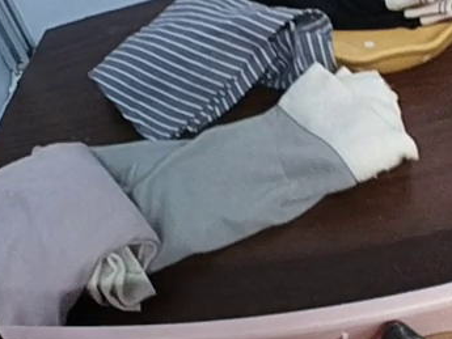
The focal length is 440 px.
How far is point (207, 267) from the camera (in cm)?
20.8
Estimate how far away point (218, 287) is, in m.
0.198
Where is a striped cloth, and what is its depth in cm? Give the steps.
Location: (216, 43)
Edges: (111, 99), (303, 9)
Apparent size = sqrt((303 - 111)**2 + (99 - 9)**2) = 212 px
Real size ~ 14.2 cm
Depth = focal length * real size / apparent size = 440 * 14.2 / 212 = 29.5 cm
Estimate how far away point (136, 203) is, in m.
0.228
